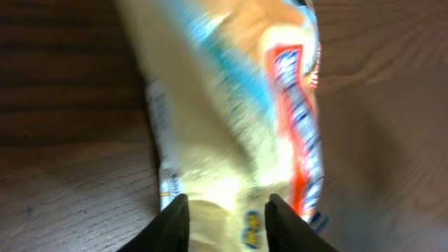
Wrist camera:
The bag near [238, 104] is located 4.4 cm from the end effector's fingertips.
